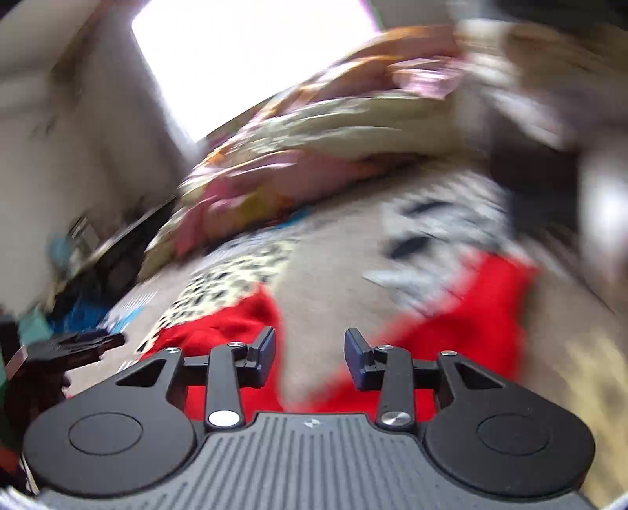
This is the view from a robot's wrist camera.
Does the surface at <196, 377> or the surface at <343, 379> sit farther from the camera? Answer in JSON.

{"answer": "surface at <343, 379>"}

Given the surface at <336, 404> and the surface at <329, 228>, return the one farther from the camera. Answer in JSON.

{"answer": "surface at <329, 228>"}

Let me know whether the surface at <347, 144> is farther from the camera than 94 centimeters. Answer in JSON.

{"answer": false}

If you stretched a string from the surface at <526, 268> straight to the surface at <196, 377>, how long would it be (centimetres)? Answer in JSON.

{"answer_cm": 23.7}

Please tell me the depth of the surface at <526, 268> as seen from the camera. In centimetres, please. Answer in JSON.

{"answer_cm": 18.9}

camera to the surface at <372, 99> distance pls
In centimetres, please. Answer in JSON.

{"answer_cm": 55.4}

